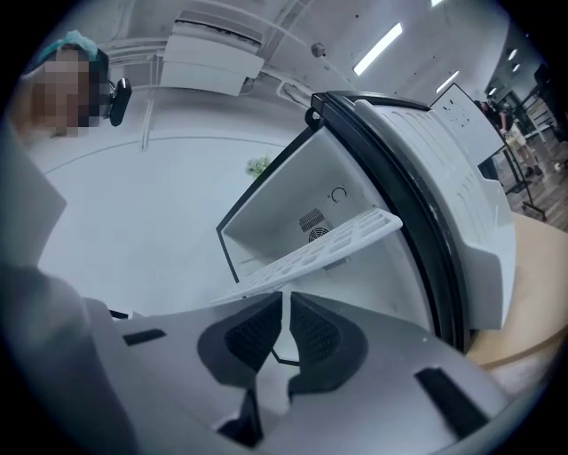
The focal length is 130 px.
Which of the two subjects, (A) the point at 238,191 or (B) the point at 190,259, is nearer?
(B) the point at 190,259

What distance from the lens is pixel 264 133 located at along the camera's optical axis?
1.35 m

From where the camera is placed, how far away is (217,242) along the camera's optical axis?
0.59 metres

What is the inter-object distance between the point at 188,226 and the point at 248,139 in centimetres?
101.1

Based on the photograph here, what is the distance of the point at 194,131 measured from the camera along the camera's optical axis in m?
0.83

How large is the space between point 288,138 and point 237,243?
1771 millimetres

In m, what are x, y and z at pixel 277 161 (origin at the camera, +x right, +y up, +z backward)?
(-0.016, 0.129, -0.243)

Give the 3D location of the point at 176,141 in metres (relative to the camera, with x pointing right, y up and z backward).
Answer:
(-0.781, 0.615, -0.696)

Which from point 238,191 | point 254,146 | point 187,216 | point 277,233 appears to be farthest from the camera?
point 254,146

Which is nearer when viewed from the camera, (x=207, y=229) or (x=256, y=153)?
(x=207, y=229)

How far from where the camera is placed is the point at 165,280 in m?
0.40

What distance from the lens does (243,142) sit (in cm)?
106.1

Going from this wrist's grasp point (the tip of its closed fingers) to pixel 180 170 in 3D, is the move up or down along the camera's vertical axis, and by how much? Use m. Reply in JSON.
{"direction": "up", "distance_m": 0.394}

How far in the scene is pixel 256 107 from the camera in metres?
1.71

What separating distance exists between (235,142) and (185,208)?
0.78m

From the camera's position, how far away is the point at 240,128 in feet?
3.85

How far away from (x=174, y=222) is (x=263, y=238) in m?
0.46

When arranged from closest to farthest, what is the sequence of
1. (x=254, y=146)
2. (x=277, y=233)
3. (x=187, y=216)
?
(x=277, y=233) < (x=187, y=216) < (x=254, y=146)

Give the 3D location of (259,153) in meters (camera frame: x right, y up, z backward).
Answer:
(-0.234, 0.668, -1.096)

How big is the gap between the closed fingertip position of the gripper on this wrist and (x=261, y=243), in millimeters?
316

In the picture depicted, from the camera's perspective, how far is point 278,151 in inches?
50.13

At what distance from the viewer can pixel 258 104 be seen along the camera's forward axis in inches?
69.27

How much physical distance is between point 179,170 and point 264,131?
113.7 centimetres

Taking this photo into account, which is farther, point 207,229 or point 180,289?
point 207,229

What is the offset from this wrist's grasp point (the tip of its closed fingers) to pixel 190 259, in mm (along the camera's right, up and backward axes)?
(-396, -82, -382)

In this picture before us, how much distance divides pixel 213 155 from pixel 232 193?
374 mm
